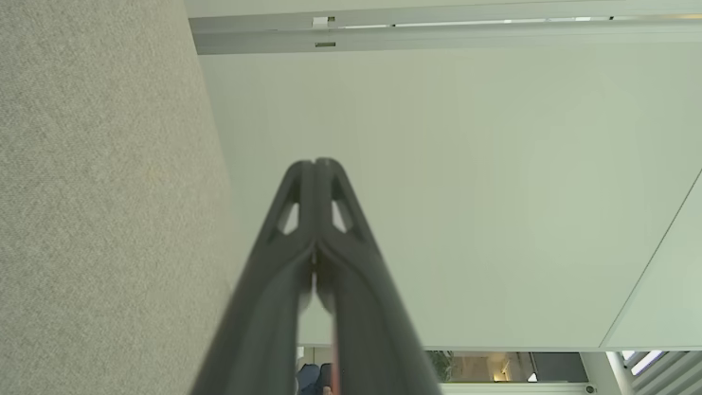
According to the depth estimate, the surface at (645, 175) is 35 in from the camera.
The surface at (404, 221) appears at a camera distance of 40 in.
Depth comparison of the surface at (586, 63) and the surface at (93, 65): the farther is the surface at (586, 63).
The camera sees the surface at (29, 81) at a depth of 7 in.
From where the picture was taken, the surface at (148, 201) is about 12 in away.
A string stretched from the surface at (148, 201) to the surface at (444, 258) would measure 34 in.
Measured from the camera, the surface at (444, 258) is 43 in away.
